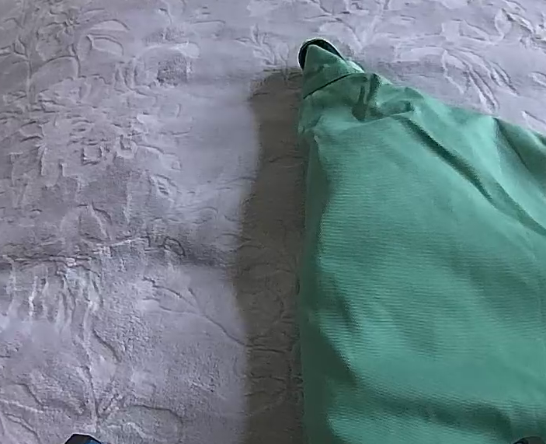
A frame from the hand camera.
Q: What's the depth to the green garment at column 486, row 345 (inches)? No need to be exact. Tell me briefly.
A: About 8 in.
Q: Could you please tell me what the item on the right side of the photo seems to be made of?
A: It seems to be made of woven fabric with a fine ribbed texture.
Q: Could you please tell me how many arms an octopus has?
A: An octopus has eight arms.
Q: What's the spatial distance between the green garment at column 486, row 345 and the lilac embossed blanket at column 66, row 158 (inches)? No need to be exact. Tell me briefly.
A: 12 in
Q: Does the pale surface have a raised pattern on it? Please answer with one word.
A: Yes
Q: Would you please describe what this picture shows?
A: A green fabric item with a pointed corner lies on a pale, greyish-lilac cover with a raised floral pattern, and small dark parts show at the bottom edge.
